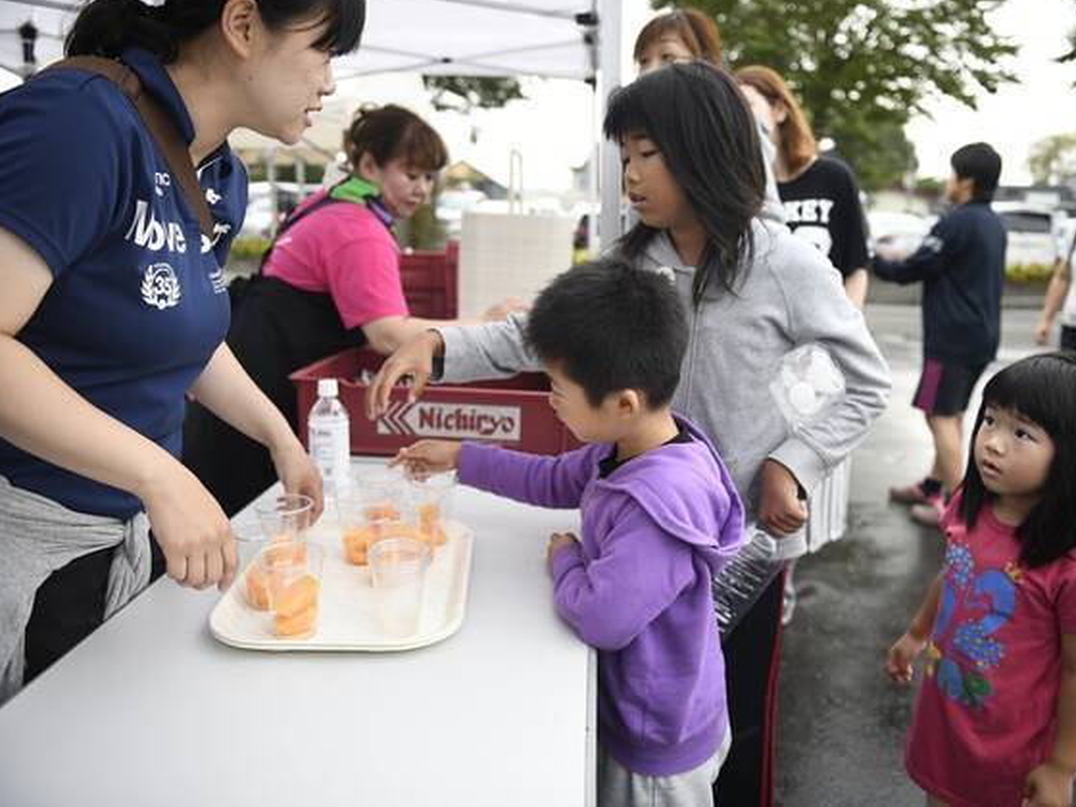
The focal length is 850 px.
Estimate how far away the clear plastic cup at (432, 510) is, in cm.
158.4
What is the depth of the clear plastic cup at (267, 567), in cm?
131.5
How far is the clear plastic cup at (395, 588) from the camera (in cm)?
126.3
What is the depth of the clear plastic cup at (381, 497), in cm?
165.8
